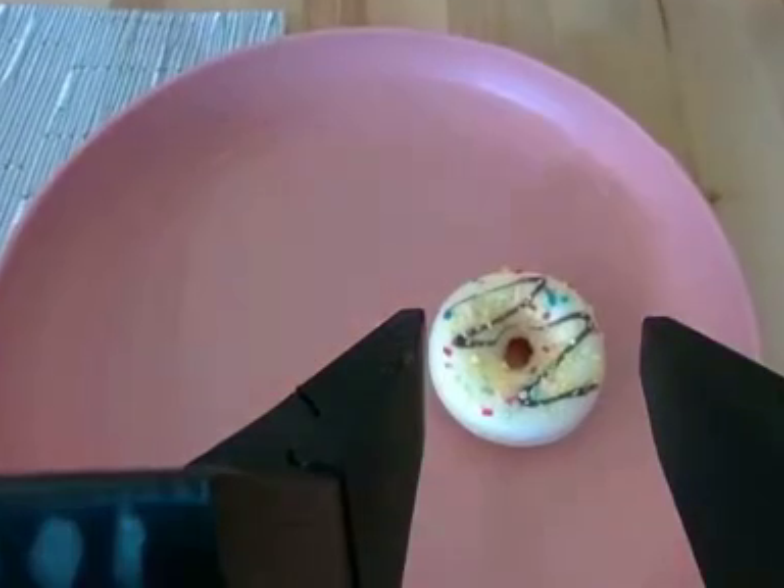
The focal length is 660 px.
**Question:** Seen through the back of a slide of this image, which side holds the small cream donut near column 519, row 356, left or right?
A: left
B: right
**Answer:** A

**Question:** To push the small cream donut near column 519, row 356 off the farther of the photo's left and right edges, which side of it do I poke, left or right?
A: right
B: left
**Answer:** A

**Question:** In an upside-down mirrored copy of this picture, flipped only top to bottom, which half holds the part of the pink plate near column 192, row 241: right or left?
A: right
B: left
**Answer:** B

